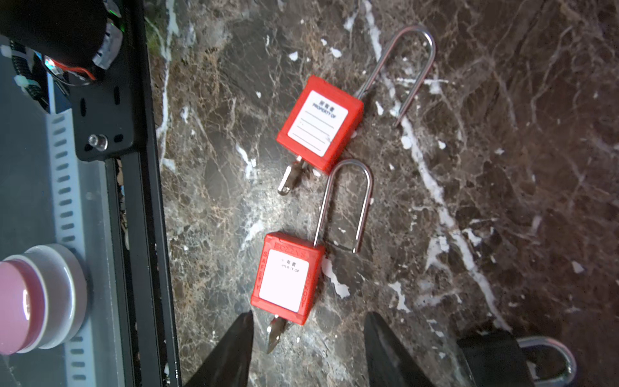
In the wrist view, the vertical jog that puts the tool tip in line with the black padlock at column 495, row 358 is 38 millimeters down.
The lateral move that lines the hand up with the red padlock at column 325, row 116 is 13 millimeters to the right.
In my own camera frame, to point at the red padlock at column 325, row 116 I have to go up.
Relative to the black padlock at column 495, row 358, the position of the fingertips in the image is higher.
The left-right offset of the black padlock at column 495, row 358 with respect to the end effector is 104 millimeters to the right.
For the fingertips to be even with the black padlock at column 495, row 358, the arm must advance 7 millimeters.
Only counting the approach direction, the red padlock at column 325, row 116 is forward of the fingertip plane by 80 millimeters.
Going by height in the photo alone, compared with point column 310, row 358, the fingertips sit higher.
